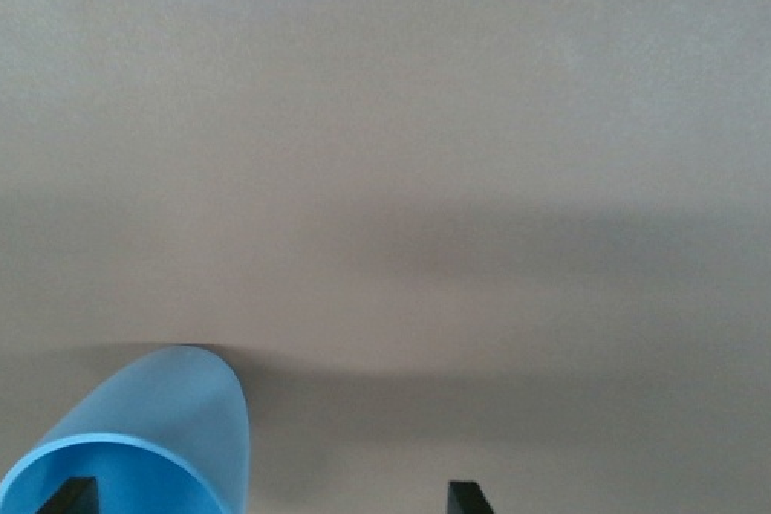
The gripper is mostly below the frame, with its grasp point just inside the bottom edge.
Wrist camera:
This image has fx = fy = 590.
- Find the gripper displacement, left-right and up-down in the camera view, that aligns it with the brighter cup at column 158, row 433. Report lengths in centimeters. Tell me briefly.
- The offset is 4 centimeters left and 1 centimeter up.
